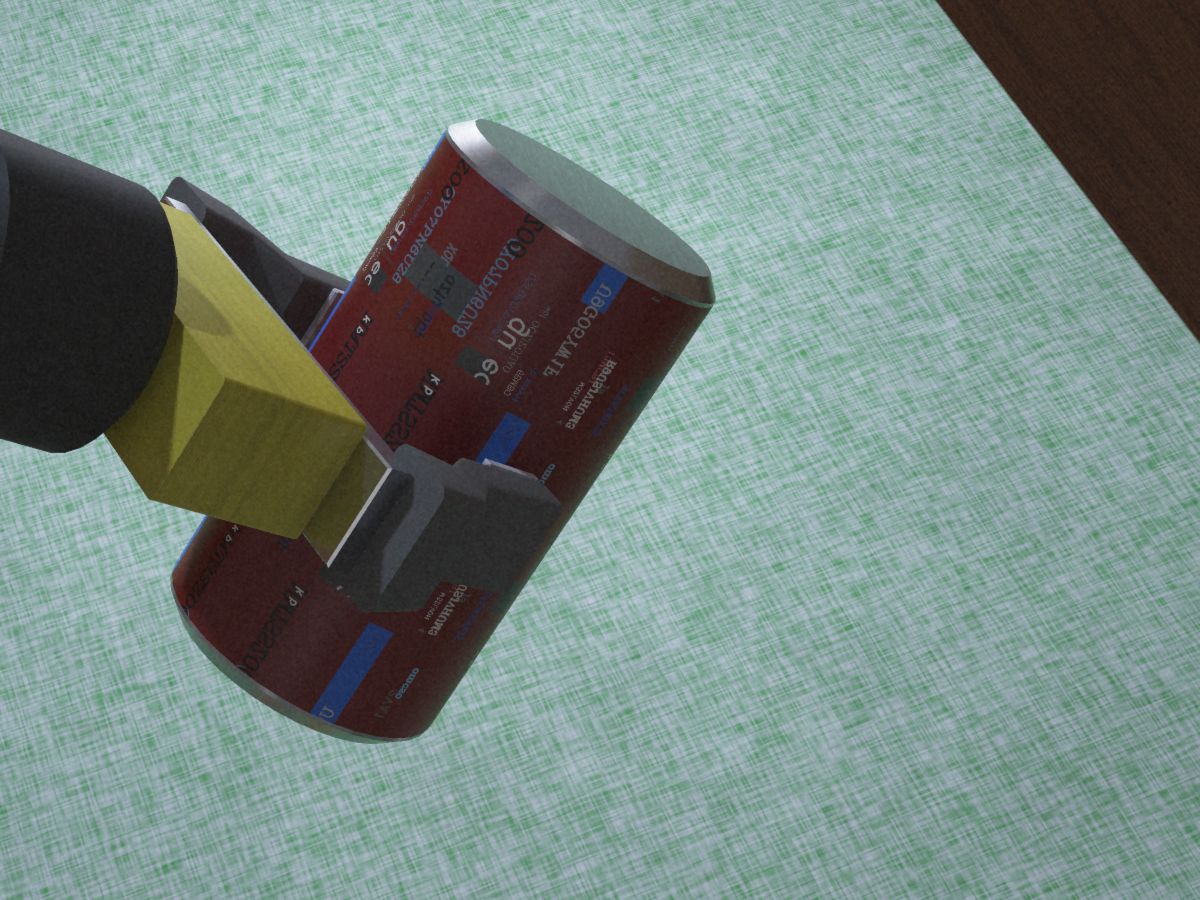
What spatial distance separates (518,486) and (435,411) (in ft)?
0.07

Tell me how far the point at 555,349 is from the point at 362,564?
0.06 m

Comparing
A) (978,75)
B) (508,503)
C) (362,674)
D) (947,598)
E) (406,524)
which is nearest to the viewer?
(406,524)

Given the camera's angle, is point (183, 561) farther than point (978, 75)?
No

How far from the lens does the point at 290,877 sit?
0.76m

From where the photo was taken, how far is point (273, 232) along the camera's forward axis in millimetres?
947

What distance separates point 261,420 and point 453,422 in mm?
58

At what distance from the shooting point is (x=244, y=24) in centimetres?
102.7

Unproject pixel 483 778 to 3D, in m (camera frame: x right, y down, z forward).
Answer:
(-0.042, 0.120, 0.787)

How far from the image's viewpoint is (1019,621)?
0.83 m

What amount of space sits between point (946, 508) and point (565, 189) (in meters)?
0.46

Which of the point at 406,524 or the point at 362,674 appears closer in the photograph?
the point at 406,524

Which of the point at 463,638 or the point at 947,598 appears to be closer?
the point at 463,638

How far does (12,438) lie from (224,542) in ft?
0.24

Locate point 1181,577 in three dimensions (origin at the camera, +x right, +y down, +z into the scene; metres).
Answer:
(0.226, 0.050, 0.841)

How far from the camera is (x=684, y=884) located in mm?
762

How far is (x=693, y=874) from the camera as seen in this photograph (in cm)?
76.4

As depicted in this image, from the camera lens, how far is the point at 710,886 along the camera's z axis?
0.76 meters

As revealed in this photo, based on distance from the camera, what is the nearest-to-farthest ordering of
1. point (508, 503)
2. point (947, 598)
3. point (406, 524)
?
point (406, 524), point (508, 503), point (947, 598)

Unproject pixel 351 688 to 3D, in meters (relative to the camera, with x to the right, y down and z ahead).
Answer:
(-0.051, 0.049, 0.444)

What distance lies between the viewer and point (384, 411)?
430mm

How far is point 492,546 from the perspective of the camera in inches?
16.57

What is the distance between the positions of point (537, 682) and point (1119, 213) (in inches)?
62.18
